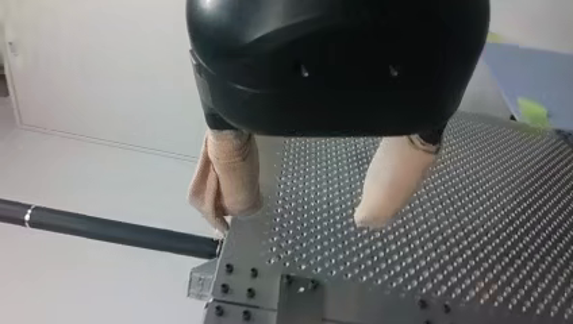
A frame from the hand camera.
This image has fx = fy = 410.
Q1. I'd like the distance from the camera to the spot at (553, 142). Report lengths in centimeters. Round it.
A1. 103 cm

Q2. What's the range from the camera to the spot at (11, 145), in centimeters? Round it.
A2. 161 cm

Q3. Which is further into the scene, the spot at (516, 104) or the spot at (204, 276)?
A3. The spot at (516, 104)

Q4. checking depth order, the spot at (456, 164) or the spot at (279, 200) nearer the camera?
A4. The spot at (279, 200)

